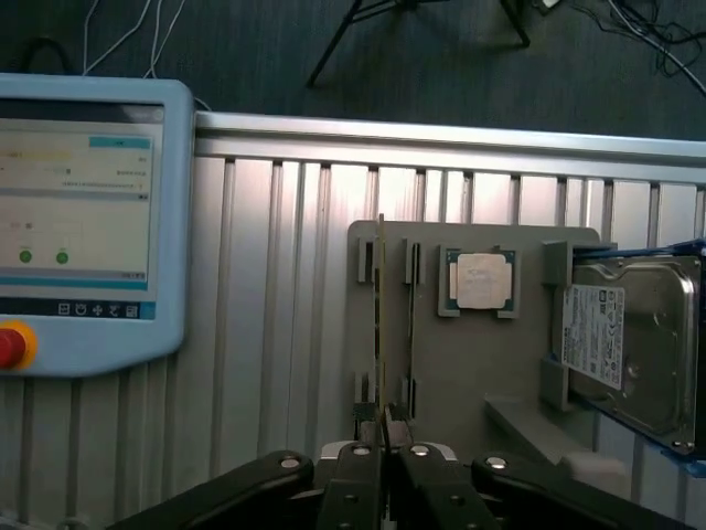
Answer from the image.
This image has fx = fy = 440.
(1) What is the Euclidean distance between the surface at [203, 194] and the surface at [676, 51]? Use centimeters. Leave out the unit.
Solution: 144.5
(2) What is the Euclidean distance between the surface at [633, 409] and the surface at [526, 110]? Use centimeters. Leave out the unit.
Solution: 112.3
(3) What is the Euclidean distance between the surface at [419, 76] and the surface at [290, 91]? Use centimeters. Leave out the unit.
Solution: 35.7
